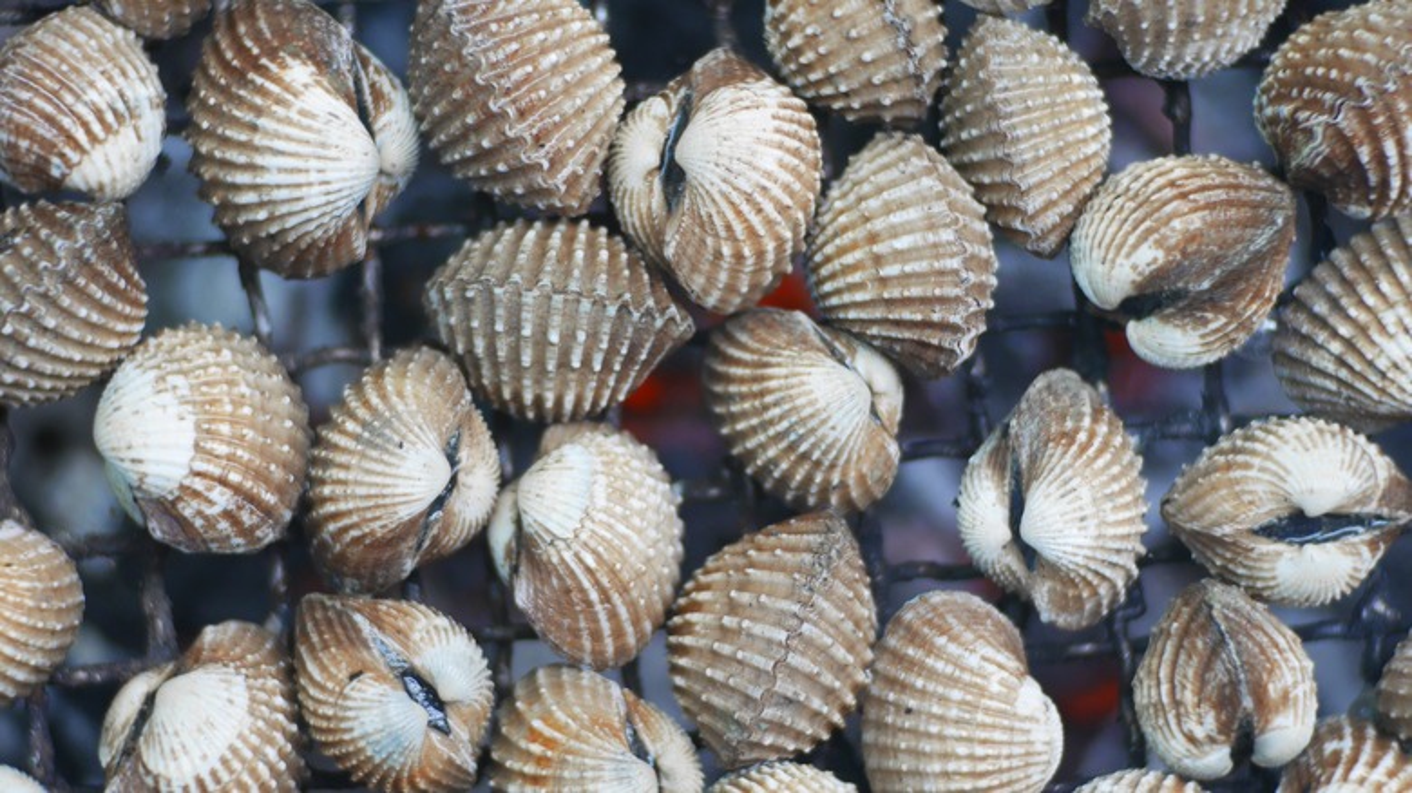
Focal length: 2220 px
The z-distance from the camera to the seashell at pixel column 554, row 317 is 30.0 centimeters.
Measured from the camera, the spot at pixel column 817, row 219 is 31.3 centimeters away.
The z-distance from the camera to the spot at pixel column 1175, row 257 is 30.7 centimeters.
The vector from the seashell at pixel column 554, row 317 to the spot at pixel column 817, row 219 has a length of 4.1 centimeters.
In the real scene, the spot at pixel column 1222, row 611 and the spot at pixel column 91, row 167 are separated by 16.5 centimeters, point to point.
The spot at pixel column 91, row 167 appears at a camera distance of 29.5 centimeters.
